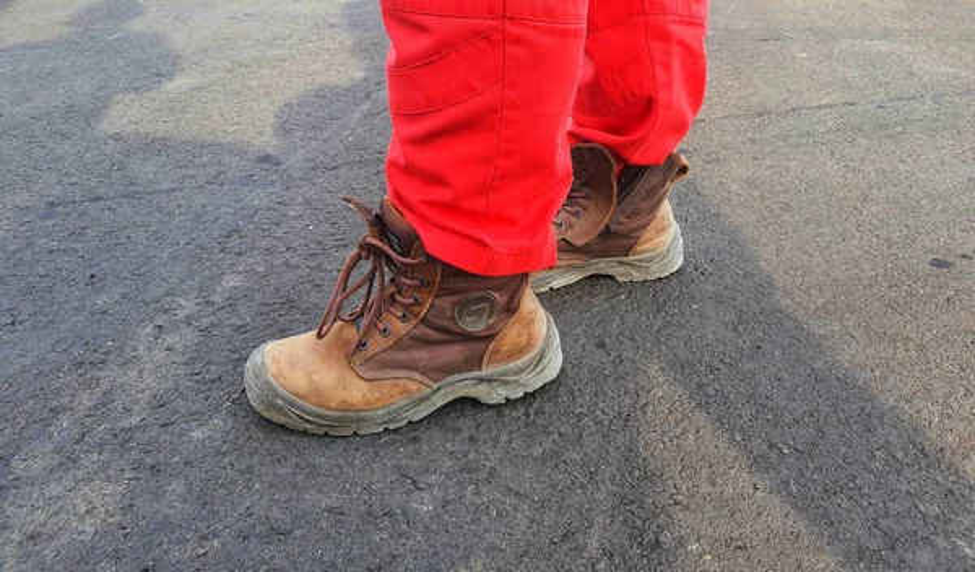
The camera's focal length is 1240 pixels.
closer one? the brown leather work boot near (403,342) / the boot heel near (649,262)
The brown leather work boot
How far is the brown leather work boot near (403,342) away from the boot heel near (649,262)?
0.35 metres
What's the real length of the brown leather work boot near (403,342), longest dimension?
0.29 metres
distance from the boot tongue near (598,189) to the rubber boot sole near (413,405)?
0.33 metres
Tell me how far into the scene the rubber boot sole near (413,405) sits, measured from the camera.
1.15 metres
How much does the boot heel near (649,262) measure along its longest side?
0.09 metres
